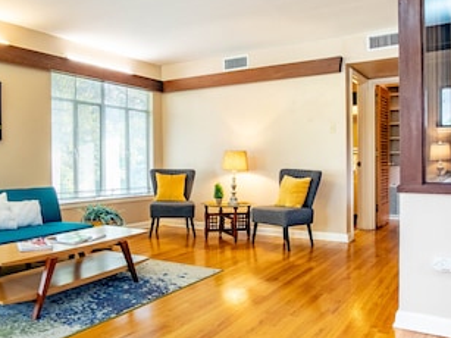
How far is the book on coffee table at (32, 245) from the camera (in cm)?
325.8
